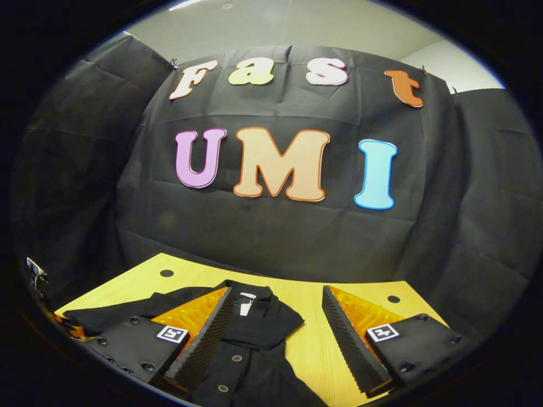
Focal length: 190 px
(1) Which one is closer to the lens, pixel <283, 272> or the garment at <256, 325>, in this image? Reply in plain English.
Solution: Of the two, pixel <283, 272> and the garment at <256, 325>, the one nearest the camera is the garment at <256, 325>.
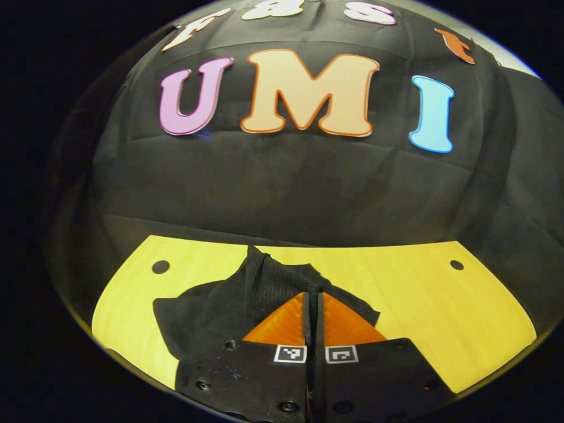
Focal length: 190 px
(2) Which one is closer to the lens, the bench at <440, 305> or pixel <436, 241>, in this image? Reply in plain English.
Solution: Of the two, the bench at <440, 305> and pixel <436, 241>, the one nearest the camera is the bench at <440, 305>.
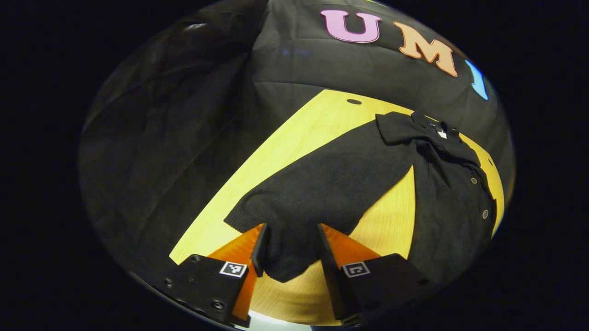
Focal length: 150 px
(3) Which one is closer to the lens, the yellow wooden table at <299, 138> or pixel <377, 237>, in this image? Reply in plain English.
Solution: Of the two, the yellow wooden table at <299, 138> and pixel <377, 237>, the one nearest the camera is pixel <377, 237>.
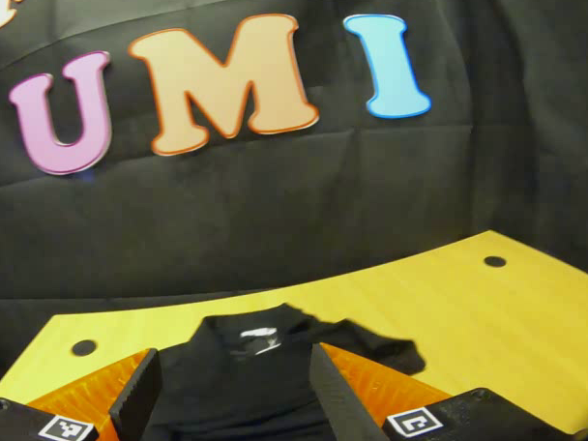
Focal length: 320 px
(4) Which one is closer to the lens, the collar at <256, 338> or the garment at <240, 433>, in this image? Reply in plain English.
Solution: Of the two, the collar at <256, 338> and the garment at <240, 433>, the one nearest the camera is the garment.
